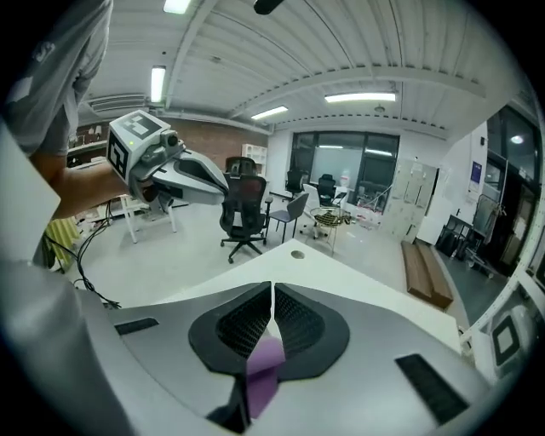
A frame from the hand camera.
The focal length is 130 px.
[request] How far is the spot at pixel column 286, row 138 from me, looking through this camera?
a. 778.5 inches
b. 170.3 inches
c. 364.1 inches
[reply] b.
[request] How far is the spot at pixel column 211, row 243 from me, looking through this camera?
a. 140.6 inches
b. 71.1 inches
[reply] b.
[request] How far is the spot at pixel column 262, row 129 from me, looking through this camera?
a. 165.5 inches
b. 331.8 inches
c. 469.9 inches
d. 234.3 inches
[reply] a.
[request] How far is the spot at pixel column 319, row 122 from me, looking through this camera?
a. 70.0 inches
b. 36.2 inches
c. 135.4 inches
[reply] c.
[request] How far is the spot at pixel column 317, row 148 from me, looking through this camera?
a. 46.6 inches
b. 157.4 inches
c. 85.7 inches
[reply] b.
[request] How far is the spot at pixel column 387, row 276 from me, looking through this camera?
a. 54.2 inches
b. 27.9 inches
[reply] a.
